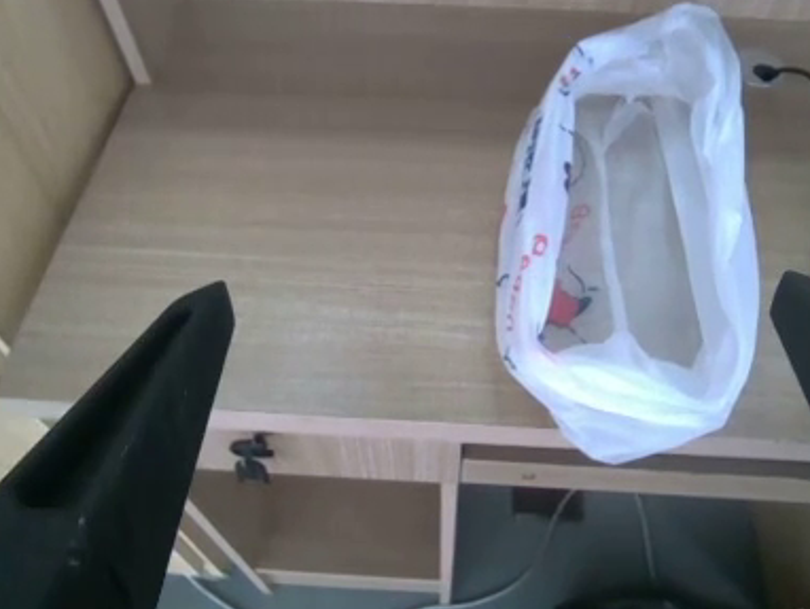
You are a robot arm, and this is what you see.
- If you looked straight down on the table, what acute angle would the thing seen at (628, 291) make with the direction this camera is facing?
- approximately 11 deg
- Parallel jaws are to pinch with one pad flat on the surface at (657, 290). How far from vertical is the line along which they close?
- approximately 7 deg
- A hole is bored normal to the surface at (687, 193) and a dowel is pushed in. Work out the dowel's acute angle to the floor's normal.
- approximately 80 deg
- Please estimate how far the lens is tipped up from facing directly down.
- approximately 36 deg
